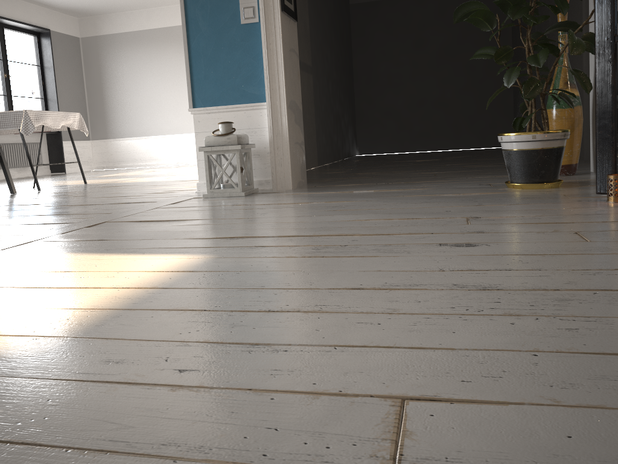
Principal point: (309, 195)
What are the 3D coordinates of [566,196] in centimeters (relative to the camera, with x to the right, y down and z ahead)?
(116, 1, 241)

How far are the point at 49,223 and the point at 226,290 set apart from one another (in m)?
1.78

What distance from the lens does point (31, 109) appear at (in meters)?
51.2

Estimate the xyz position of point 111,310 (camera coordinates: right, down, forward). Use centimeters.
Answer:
(-41, 24, 111)

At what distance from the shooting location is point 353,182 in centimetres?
392

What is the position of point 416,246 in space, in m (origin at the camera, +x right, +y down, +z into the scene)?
(0.31, 0.15, 1.54)

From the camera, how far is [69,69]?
10.2 meters

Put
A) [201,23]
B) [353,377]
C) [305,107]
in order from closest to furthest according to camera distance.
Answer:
[353,377]
[201,23]
[305,107]

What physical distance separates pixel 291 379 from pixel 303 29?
18.4 ft

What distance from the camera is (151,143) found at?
1046 cm

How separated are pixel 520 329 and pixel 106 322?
0.75 meters

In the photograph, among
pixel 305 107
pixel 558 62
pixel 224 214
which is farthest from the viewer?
pixel 305 107

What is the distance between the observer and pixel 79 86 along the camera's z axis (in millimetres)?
10509

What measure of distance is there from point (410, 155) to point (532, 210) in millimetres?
5975

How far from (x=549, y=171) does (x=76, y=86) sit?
9.80 m

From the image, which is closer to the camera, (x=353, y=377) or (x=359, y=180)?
(x=353, y=377)

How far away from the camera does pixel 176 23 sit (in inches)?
396

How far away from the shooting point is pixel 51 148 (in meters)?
9.95

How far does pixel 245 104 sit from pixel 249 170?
0.46 metres

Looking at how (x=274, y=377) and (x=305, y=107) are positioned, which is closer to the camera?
(x=274, y=377)

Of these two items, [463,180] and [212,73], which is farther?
[212,73]

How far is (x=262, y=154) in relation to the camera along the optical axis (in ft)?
12.0

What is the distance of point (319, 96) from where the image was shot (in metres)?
6.62
